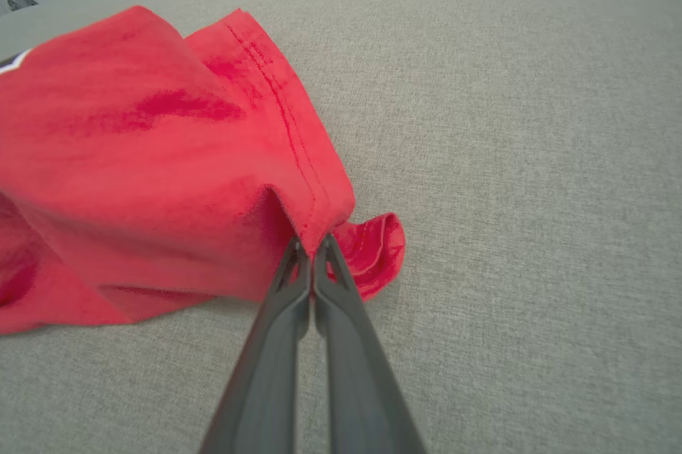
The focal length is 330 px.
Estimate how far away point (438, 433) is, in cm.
12.5
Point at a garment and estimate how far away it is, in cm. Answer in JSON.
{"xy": [113, 173], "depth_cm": 12.4}
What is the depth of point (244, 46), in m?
0.222
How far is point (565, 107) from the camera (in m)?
0.192
